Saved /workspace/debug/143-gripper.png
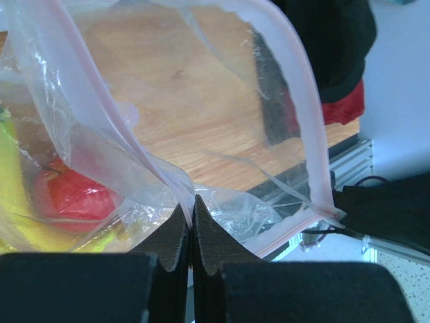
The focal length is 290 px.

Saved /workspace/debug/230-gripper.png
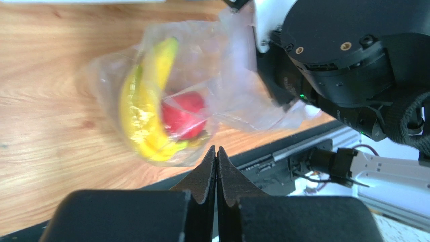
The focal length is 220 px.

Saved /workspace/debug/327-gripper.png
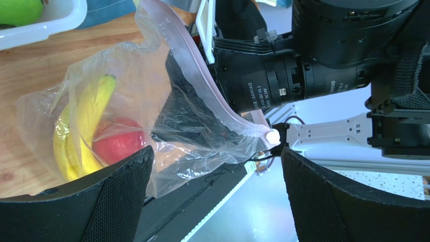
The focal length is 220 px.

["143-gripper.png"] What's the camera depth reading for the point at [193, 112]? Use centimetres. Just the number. 40.5
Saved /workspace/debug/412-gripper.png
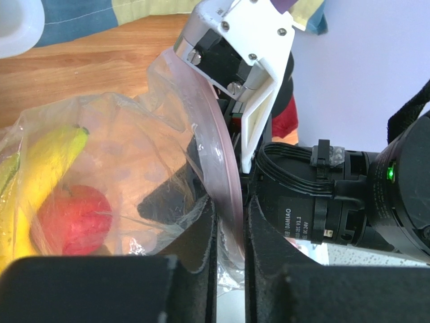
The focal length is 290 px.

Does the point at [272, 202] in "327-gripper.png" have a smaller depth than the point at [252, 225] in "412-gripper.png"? no
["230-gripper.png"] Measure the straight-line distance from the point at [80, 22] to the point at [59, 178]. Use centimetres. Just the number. 20.9
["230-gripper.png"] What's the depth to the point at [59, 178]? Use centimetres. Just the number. 28.8
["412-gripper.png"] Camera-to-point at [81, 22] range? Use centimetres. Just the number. 29.5
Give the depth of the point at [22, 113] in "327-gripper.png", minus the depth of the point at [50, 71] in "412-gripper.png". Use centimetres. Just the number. -4.5
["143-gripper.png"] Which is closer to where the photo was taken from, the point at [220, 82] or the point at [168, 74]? point at [168, 74]
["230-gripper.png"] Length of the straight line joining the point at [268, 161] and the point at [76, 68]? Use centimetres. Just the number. 41.8
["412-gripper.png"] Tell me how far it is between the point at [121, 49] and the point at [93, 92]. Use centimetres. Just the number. 7.6
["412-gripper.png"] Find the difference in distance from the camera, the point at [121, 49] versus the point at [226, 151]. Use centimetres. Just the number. 28.1
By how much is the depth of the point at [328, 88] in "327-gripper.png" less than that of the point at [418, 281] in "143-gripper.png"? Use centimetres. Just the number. 202.1
